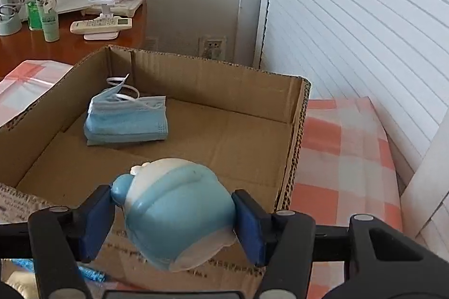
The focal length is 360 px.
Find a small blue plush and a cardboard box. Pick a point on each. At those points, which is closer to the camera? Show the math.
Small blue plush: at (179, 210), depth ≈ 11.6 cm
Cardboard box: at (234, 120), depth ≈ 41.2 cm
Comparison: 11.6 < 41.2
Closer to the camera: small blue plush
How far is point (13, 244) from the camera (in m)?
0.086
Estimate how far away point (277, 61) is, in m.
0.889
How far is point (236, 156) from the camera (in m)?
0.360
